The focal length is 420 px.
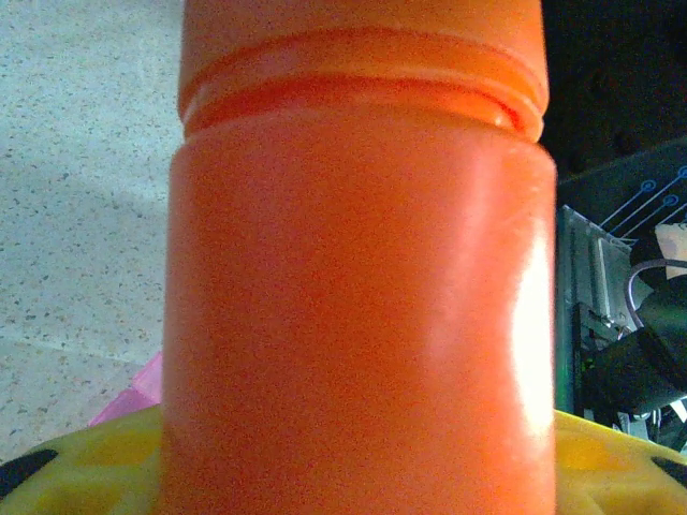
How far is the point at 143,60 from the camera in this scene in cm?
43.7

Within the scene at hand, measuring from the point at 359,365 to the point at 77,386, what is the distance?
240 millimetres

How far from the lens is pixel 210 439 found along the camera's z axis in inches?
1.91

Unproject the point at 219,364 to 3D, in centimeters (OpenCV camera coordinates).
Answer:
(-1.4, 1.2, 4.8)

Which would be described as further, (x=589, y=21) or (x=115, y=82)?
(x=115, y=82)

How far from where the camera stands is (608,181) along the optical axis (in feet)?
1.921

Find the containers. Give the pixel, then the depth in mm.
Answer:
(134, 392), 214 mm

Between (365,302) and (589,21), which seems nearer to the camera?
(365,302)

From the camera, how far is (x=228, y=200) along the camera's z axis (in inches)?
1.88

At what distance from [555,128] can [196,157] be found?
0.106 metres

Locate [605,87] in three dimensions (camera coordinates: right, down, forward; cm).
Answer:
(6.2, -4.0, 9.8)

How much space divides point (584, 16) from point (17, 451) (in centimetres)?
28.1

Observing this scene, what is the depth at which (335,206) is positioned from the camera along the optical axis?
45mm

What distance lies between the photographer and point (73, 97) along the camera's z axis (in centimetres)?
36.2

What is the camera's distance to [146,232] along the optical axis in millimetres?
305

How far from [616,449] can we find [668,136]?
0.226 ft

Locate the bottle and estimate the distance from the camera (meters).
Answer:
[360,279], 0.045 meters

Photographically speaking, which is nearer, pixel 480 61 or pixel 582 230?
pixel 480 61

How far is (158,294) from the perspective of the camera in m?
0.278
